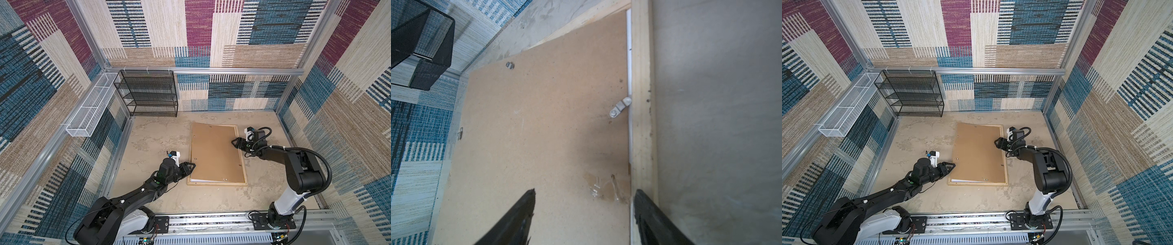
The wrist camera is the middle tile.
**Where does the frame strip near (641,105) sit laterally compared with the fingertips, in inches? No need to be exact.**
About 2 inches to the right, I think.

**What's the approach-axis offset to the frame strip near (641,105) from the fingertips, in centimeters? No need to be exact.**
That'd be 5 centimeters.

